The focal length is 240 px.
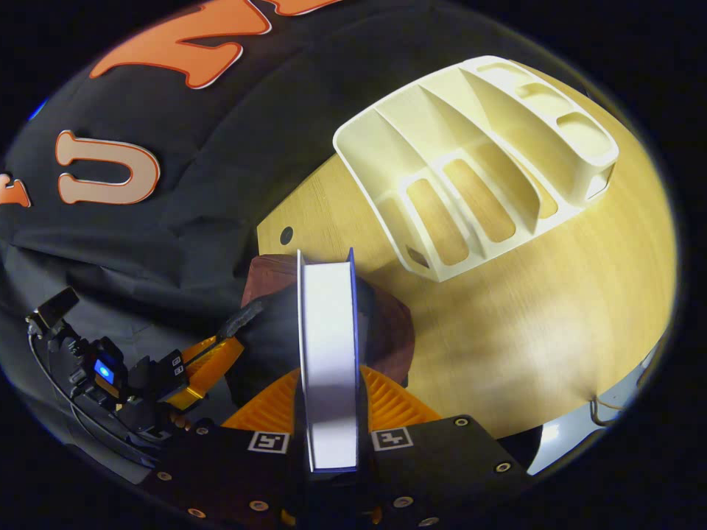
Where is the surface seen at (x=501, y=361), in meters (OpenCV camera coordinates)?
(0.224, 0.154, 0.270)

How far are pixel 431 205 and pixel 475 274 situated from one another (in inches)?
6.00

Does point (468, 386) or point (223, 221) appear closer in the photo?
point (468, 386)

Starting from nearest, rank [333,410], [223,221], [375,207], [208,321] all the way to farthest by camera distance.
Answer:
1. [333,410]
2. [375,207]
3. [223,221]
4. [208,321]

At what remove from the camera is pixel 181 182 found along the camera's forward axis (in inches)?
15.48

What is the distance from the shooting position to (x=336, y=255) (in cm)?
50.4

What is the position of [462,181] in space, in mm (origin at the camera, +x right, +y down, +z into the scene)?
(190, -161, 353)

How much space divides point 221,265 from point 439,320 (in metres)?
0.60

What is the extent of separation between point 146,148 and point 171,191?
0.521 feet

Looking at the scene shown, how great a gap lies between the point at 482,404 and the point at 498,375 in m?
0.06

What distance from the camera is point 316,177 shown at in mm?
595

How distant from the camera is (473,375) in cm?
29.2

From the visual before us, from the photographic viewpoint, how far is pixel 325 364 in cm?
11.4

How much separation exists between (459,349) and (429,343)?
5.3 cm

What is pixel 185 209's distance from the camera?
47.5 centimetres

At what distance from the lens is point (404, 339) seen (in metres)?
0.35

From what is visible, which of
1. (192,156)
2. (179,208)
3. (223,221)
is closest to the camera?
(192,156)

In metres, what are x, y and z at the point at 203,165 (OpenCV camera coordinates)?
(-0.312, -0.251, 0.393)

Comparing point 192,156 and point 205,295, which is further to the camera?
point 205,295

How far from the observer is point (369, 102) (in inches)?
15.97

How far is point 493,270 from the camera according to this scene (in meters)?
0.31

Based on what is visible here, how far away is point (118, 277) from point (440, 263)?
79.6cm

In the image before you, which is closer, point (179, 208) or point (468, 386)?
point (468, 386)
